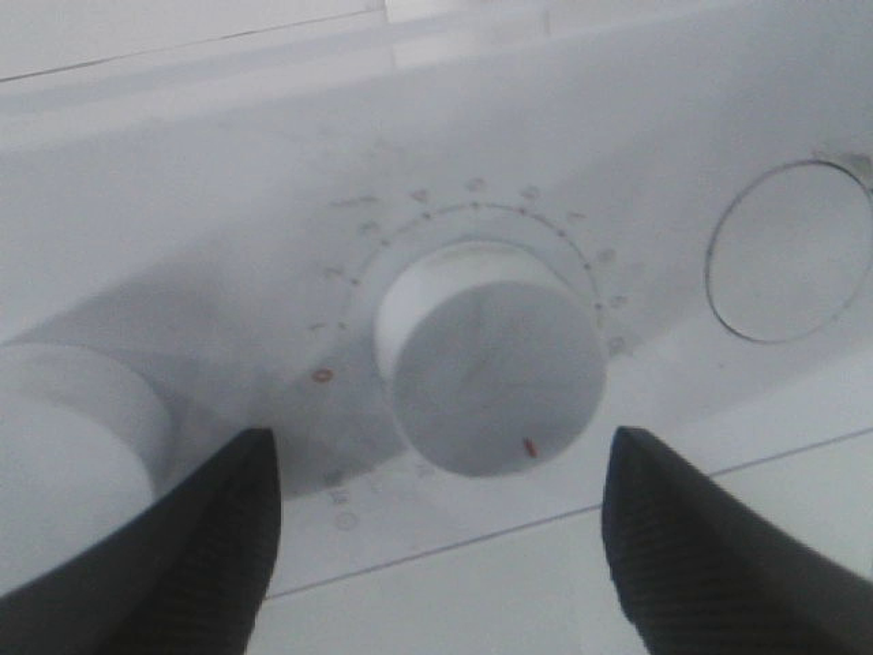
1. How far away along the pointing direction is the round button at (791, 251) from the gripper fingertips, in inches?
Approximately 0.9 in.
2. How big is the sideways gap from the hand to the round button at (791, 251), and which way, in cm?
6.7 cm right.
